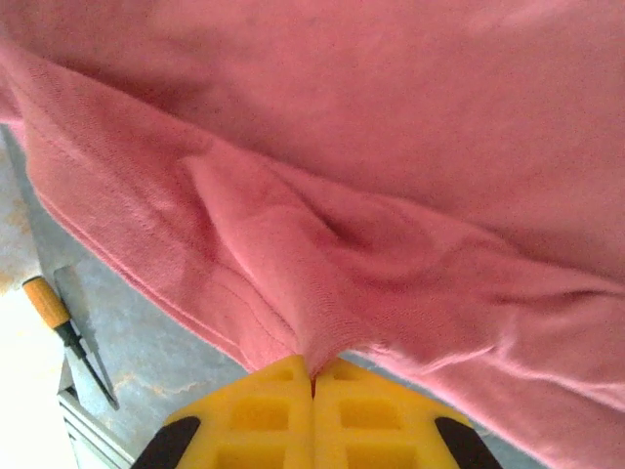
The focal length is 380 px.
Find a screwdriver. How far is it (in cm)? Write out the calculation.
Pixel: (49, 305)
Edge pixels: (31, 279), (116, 407)
Size in the image = √((116 - 31)² + (407 - 279)²) = 154 px
Physical size ≈ 15.8 cm
Depth = focal length × physical size / size in the image = 380 × 15.8 / 154 = 39.0 cm
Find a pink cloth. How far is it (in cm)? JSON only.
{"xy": [383, 178], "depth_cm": 15.2}
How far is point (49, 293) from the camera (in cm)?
38.3
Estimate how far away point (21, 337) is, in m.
0.462
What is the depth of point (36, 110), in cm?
16.2
